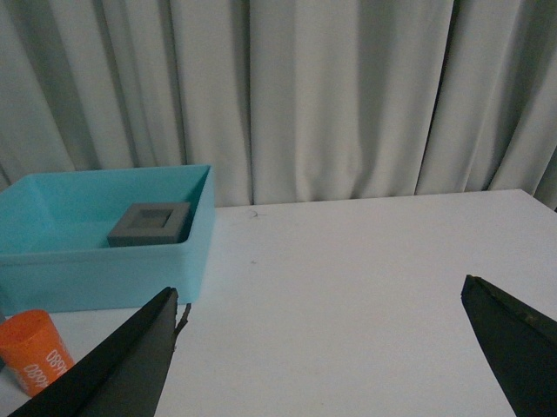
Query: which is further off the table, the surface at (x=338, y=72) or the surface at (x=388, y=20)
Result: The surface at (x=388, y=20)
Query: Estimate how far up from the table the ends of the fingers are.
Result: Approx. 269 mm
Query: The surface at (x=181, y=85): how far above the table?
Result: Approx. 232 mm
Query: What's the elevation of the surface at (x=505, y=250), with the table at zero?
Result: Approx. 0 mm
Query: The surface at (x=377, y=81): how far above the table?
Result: Approx. 222 mm
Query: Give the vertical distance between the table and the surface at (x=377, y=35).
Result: Approx. 290 mm
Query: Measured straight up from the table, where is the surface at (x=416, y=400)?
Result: Approx. 0 mm
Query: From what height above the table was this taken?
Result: Approx. 341 mm
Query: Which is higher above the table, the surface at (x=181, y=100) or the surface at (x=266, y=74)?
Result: The surface at (x=266, y=74)
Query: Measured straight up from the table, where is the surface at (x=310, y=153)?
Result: Approx. 101 mm
